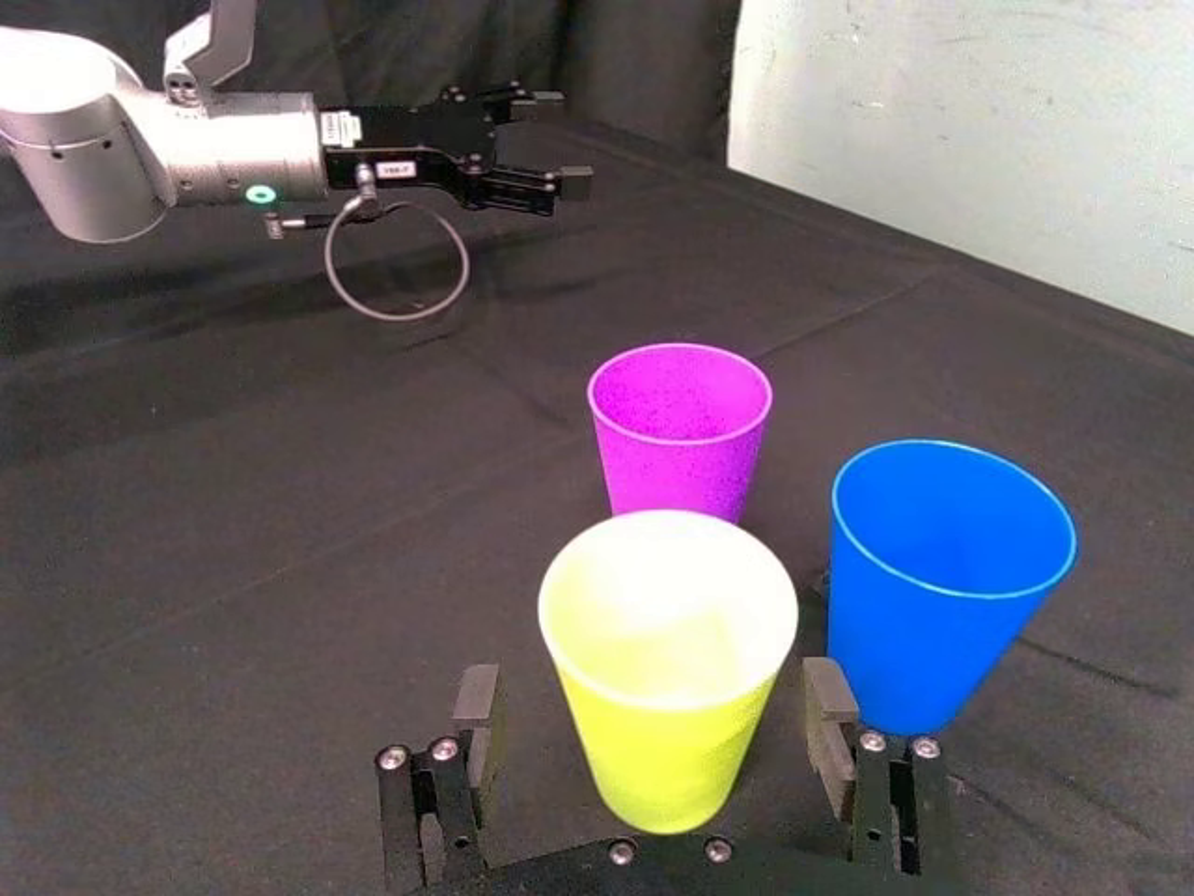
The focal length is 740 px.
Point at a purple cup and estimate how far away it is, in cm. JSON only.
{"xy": [678, 409], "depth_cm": 29.8}
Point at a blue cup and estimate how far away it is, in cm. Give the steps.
Position in the image: (956, 542)
Opposite edges: (948, 721), (956, 445)
Size in pixels = √((956 - 948)² + (721 - 445)²) = 276 px
Physical size ≈ 8.7 cm
Depth = focal length · physical size / size in pixels = 740 · 8.7 / 276 = 23.3 cm
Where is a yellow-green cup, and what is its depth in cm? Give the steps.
Position in the image: (665, 605)
Opposite edges: (633, 514), (731, 788)
Size in pixels = √((731 - 633)² + (788 - 514)²) = 291 px
Physical size ≈ 8.2 cm
Depth = focal length · physical size / size in pixels = 740 · 8.2 / 291 = 20.9 cm
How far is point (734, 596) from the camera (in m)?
0.205
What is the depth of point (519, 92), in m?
0.458
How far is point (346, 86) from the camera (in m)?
0.774
